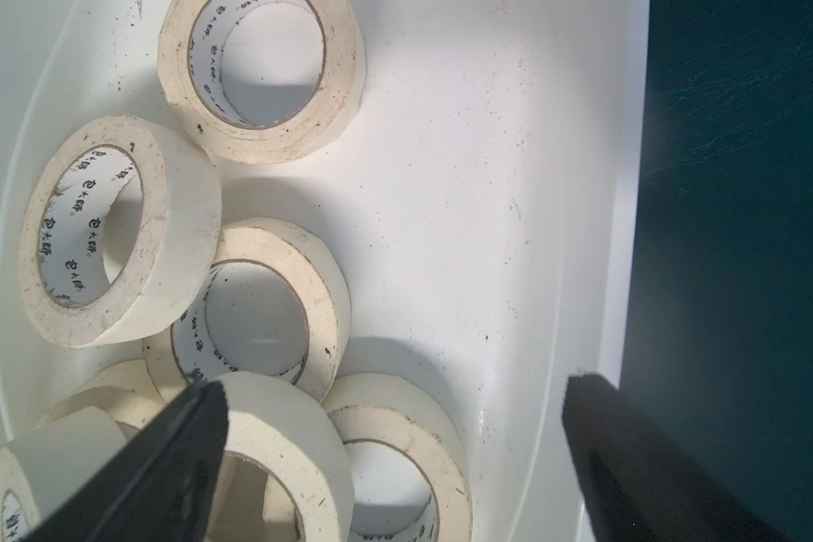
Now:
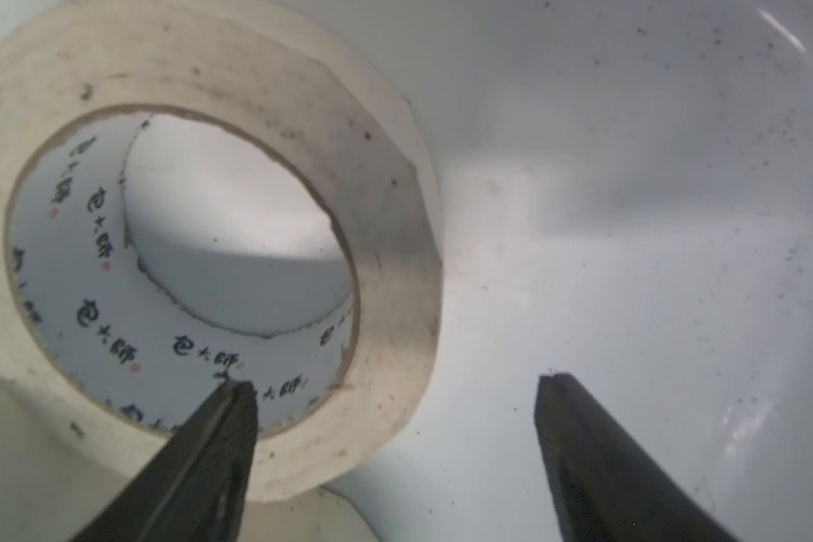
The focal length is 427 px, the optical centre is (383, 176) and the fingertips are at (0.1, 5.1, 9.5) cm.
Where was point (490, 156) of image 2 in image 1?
[388, 29]
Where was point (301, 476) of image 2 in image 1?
[300, 141]
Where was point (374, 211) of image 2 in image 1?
[331, 7]
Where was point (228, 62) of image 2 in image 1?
out of view
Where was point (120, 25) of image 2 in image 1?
out of view
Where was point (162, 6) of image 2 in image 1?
out of view
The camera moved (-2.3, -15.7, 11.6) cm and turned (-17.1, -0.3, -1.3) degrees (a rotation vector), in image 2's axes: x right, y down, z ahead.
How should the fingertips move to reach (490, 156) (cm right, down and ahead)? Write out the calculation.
In image 1: (388, 29)
Lens distortion: small, but non-square pixels can throw off triangulation
Depth by eye ≈ 11.5 cm
Right of the camera = (x - centre x) * depth / focal length = (490 - 383) * 11.5 / 427 = 2.9 cm
Down from the camera = (y - centre y) * depth / focal length = (156 - 176) * 11.5 / 427 = -0.5 cm
Offset = (right, down, depth) - fingertips = (2.9, -0.5, 11.5) - (0.1, 5.1, 9.5) = (2.8, -5.6, 2.0) cm
Would closing now pinch that exact spot? no
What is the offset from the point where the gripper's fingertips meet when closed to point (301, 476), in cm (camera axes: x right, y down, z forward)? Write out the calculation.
In image 1: (300, 141)
Lens distortion: small
Corrected for the turn = (300, 141) rotated by (17.1, 0.3, 1.3) degrees = (299, 3)
Shift in y = 3 - 476 = -473 px
Pixels from centre = 3 - 176 = -173 px
Depth = (focal length * move down - pixels from centre * move ahead) / shift = (427 * (-15.7) - (-173) * 11.6) / (-473) = (-6703.9 - (-2006.8)) / (-473) = -4697.1 / (-473) = 9.9 cm
Right of the camera ≈ -1.9 cm
Down from the camera ≈ 6.5 cm
Offset = (right, down, depth) - fingertips = (-1.9, 6.5, 9.9) - (0.1, 5.1, 9.5) = (-2.0, 1.4, 0.4) cm
Would closing now pinch that exact spot? maybe
